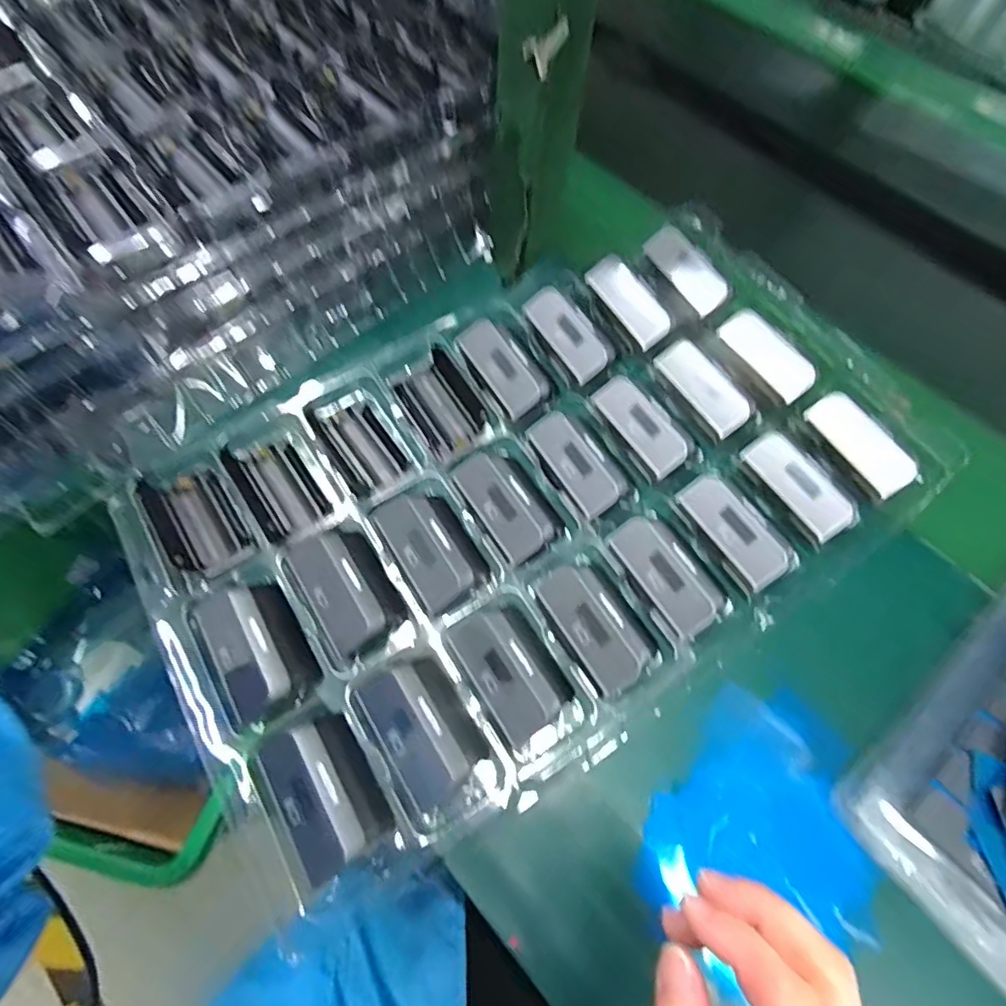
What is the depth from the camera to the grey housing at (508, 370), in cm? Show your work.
Edges: (471, 324), (534, 408)
Physical size parallel to the image plane ≈ 7.5 cm
Apparent size = sqrt((534 - 471)^2 + (408 - 324)^2) = 105 px
Focal length ≈ 560 px
Depth = focal length * physical size / apparent size = 560 * 7.5 / 105 = 40.0 cm
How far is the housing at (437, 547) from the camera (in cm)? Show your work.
Edges: (400, 496), (463, 600)
Physical size parallel to the image plane ≈ 7.5 cm
Apparent size = sqrt((463 - 400)^2 + (600 - 496)^2) = 122 px
Depth = focal length * physical size / apparent size = 560 * 7.5 / 122 = 34.4 cm
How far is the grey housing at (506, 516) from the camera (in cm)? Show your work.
Edges: (471, 455), (540, 552)
Physical size parallel to the image plane ≈ 7.7 cm
Apparent size = sqrt((540 - 471)^2 + (552 - 455)^2) = 119 px
Depth = focal length * physical size / apparent size = 560 * 7.7 / 119 = 36.2 cm
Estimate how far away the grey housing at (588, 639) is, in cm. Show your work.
Edges: (554, 568), (636, 683)
Physical size parallel to the image plane ≈ 8.2 cm
Apparent size = sqrt((636 - 554)^2 + (683 - 568)^2) = 141 px
Depth = focal length * physical size / apparent size = 560 * 8.2 / 141 = 32.6 cm
